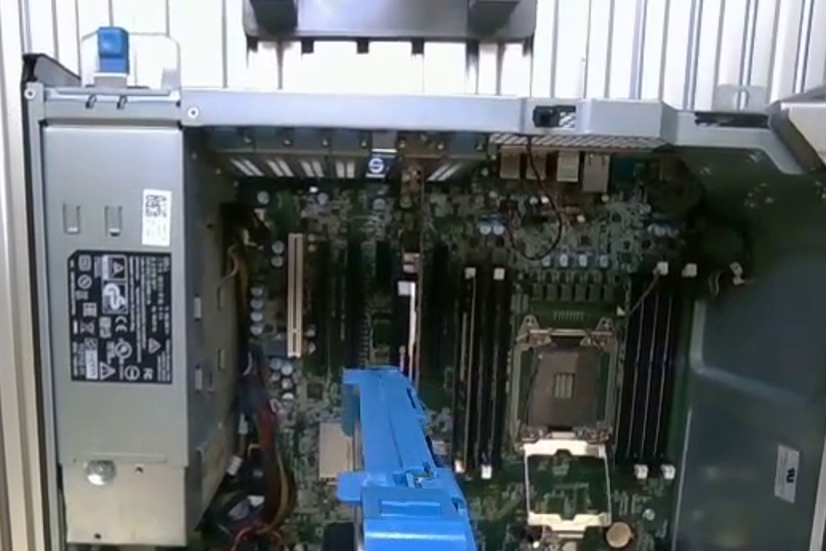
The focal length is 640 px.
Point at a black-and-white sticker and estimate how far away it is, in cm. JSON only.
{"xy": [120, 301], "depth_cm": 31.2}
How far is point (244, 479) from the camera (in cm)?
46.7
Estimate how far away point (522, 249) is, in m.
0.46
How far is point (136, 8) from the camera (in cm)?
44.9
